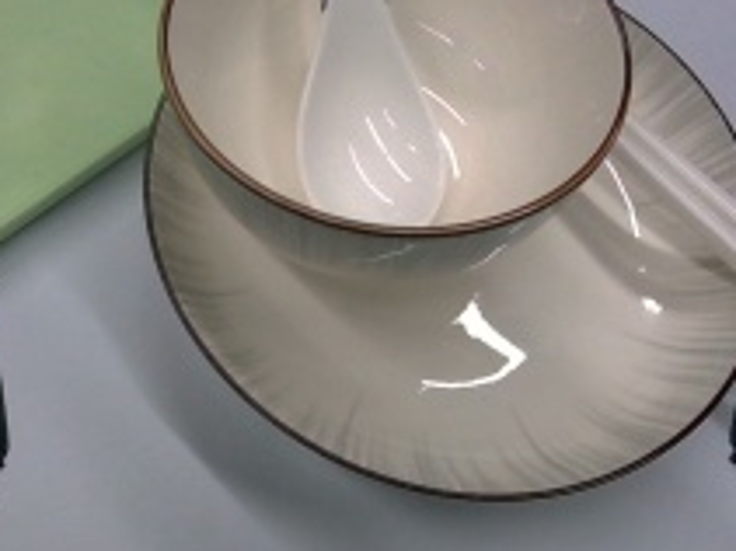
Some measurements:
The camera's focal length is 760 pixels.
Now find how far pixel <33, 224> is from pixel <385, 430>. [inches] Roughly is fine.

It's about 5 in.

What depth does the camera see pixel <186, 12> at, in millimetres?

It's roughly 184 mm from the lens.

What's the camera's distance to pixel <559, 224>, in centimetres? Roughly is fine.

Its depth is about 25 cm.

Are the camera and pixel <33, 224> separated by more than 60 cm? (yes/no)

No

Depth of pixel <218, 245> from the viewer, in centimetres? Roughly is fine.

Roughly 21 cm from the viewpoint.

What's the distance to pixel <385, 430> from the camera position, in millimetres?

Maybe 204 mm.

